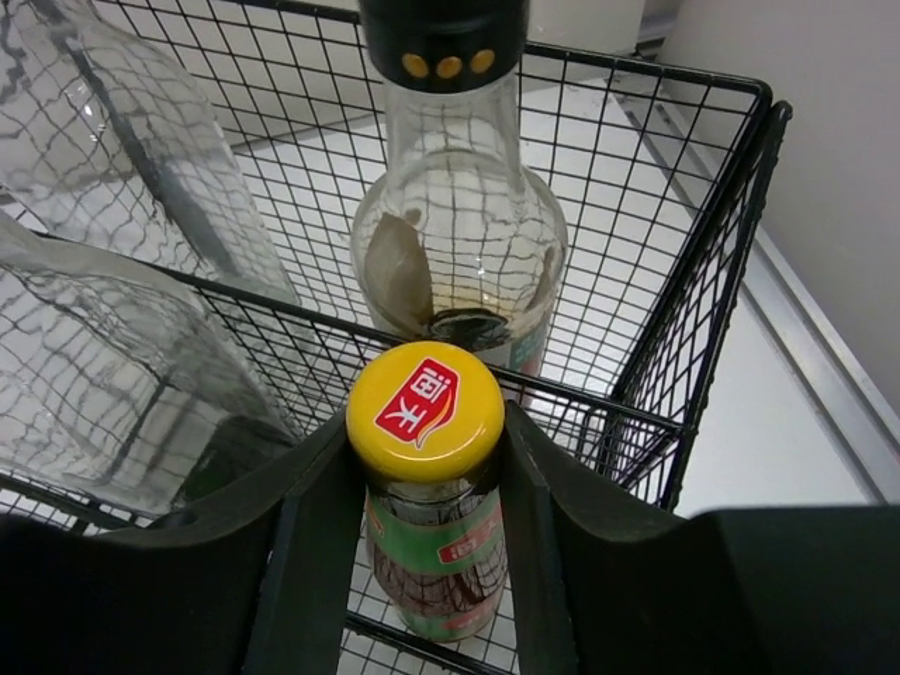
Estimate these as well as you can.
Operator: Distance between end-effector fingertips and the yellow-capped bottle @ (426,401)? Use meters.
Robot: approximately 0.031 m
